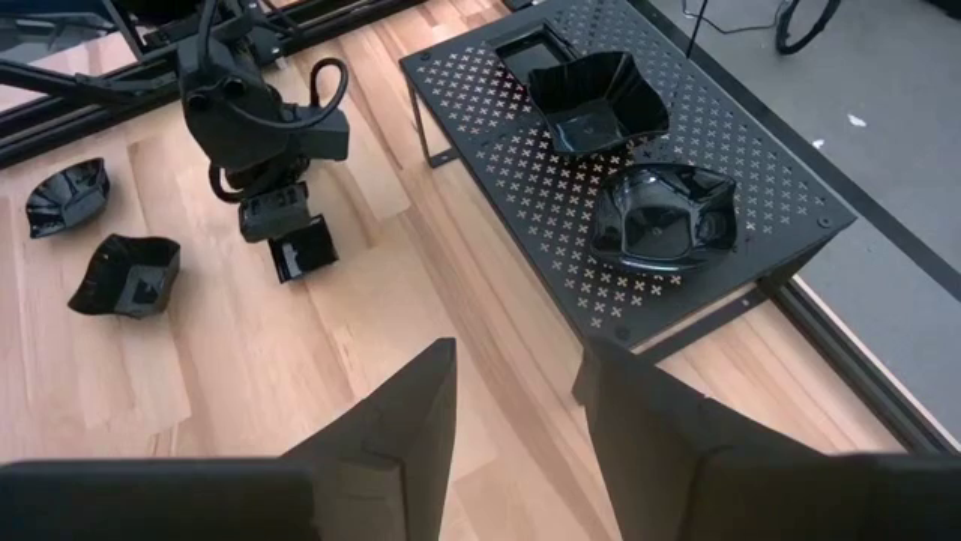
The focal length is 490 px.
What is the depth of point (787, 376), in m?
0.426
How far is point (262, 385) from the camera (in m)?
0.451
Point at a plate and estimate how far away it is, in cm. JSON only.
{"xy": [305, 250], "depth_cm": 48.5}
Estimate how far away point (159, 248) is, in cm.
49.1
